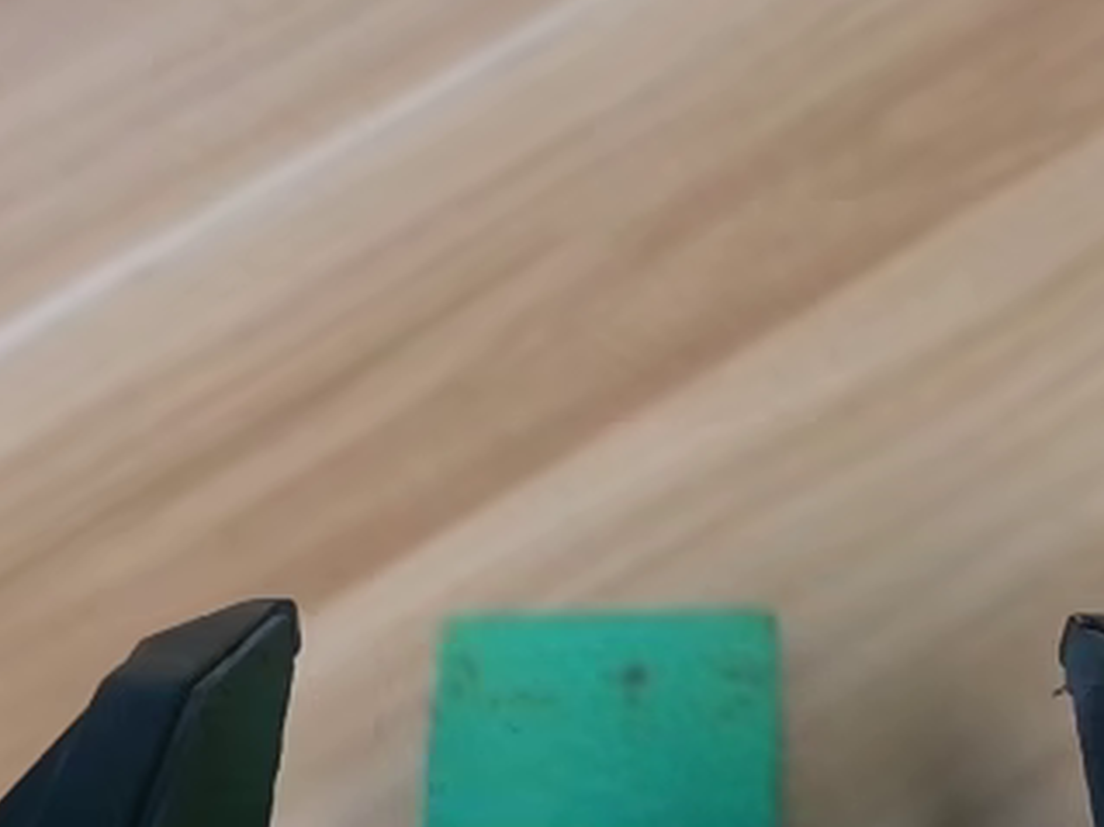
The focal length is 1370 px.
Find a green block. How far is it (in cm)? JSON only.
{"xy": [603, 794], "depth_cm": 14.7}
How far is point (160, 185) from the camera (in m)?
0.263
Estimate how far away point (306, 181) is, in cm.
25.7
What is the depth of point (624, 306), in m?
0.230
